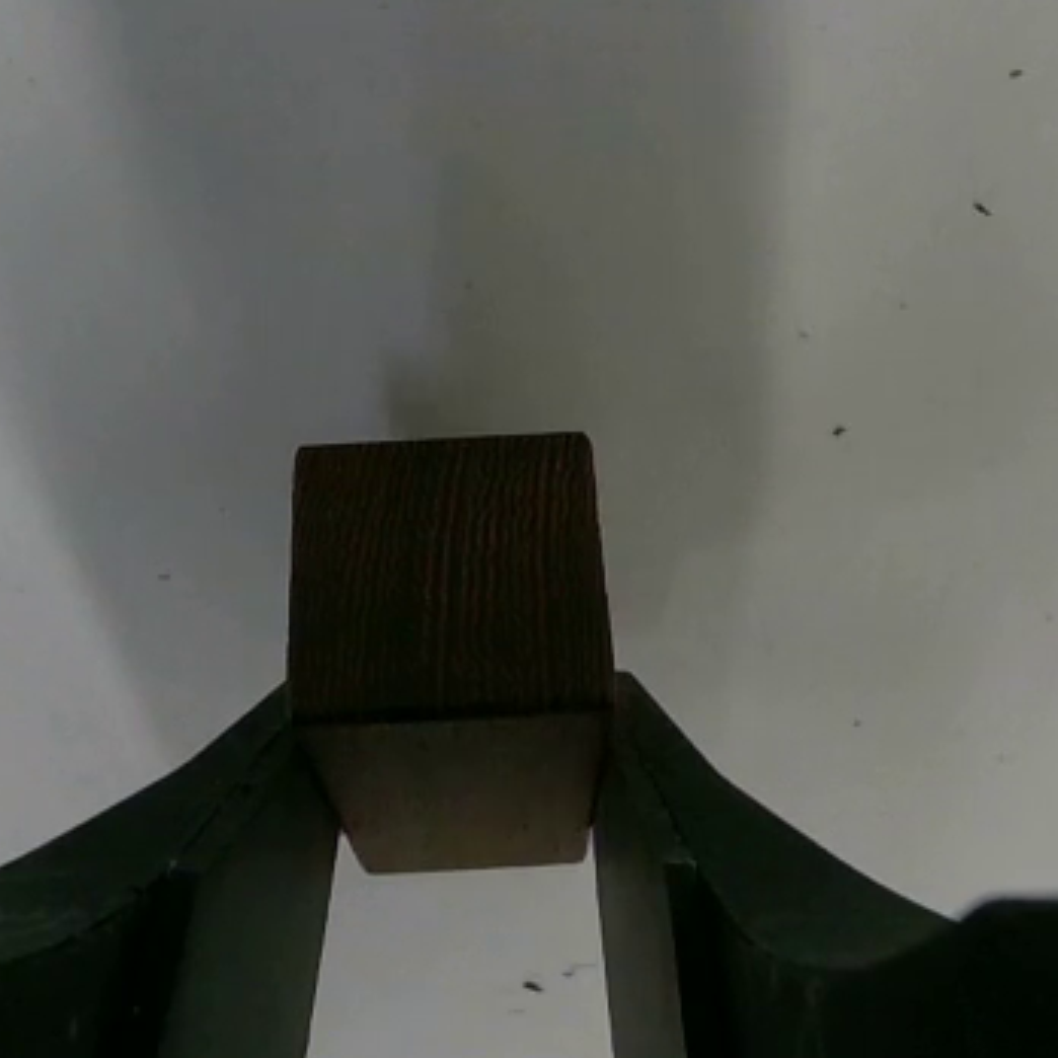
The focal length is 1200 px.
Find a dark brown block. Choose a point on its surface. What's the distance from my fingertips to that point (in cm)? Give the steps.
Where the fingertips would meet: at (466, 689), depth ≈ 14.9 cm
Dark brown block: at (448, 597), depth ≈ 11.3 cm
Ahead = object depth - fingertip depth = 11.3 - 14.9 = -3.6 cm
Right of the fingertips ≈ 0.0 cm
Down from the fingertips ≈ -1.3 cm
Distance = √(ahead² + right² + down²) = √((-3.6)² + 0.0² + (-1.3)²) = 3.8 cm
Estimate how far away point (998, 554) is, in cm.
16.7
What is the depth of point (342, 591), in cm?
11.4
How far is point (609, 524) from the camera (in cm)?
15.4
